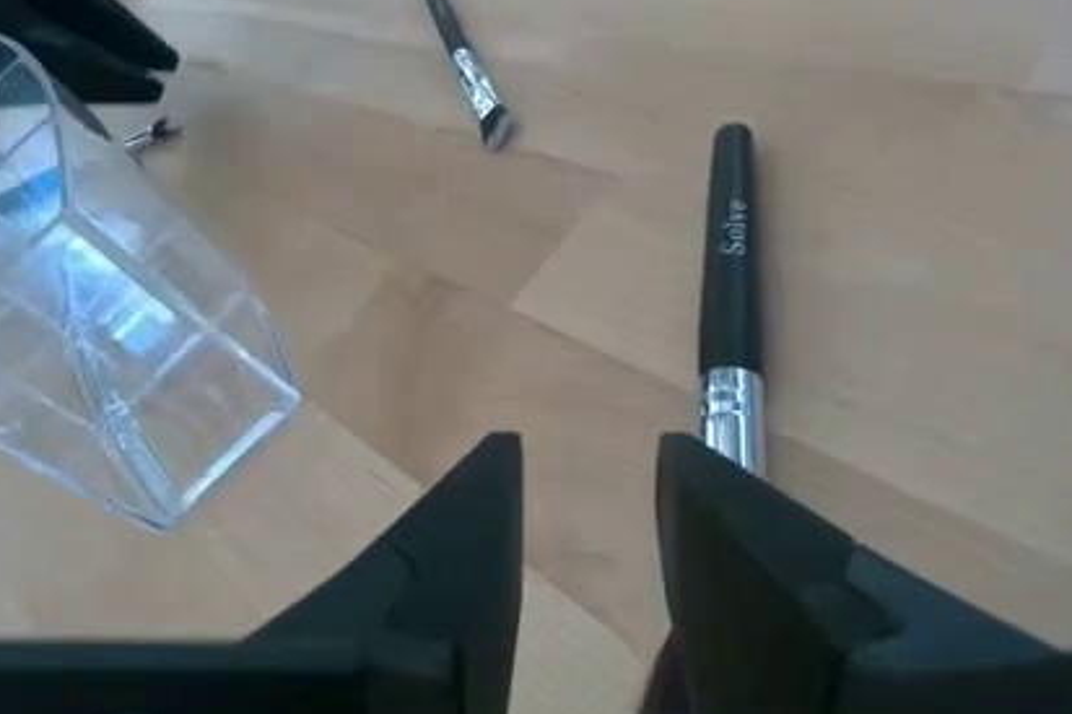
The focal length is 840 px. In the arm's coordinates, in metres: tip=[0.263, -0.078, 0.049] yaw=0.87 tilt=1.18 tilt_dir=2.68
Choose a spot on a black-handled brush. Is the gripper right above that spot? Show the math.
Black-handled brush: pixel (728, 279)
Where the gripper would land: (736, 646)
Error right in the image ≈ 0.015 m
Error up in the image ≈ 0.070 m
Image right, in the arm's axes = (cos(yaw), sin(yaw)) = (cos(0.87), sin(0.87)) = (0.645, 0.764)
Image up, in the arm's axes = (-sin(yaw), cos(yaw)) = (-0.764, 0.645)
Move = error right × image right + error up × image up = 0.015 × (0.645, 0.764) + 0.070 × (-0.764, 0.645) = (-0.044, 0.057) m
Goal = tip + move = (0.263, -0.078) + (-0.044, 0.057) = (0.219, -0.021) m
Distance to move = √((-0.044)² + 0.057²) = 0.072 m
Lined up (within 0.02 m)? 0.072 ≥ 0.02, so no
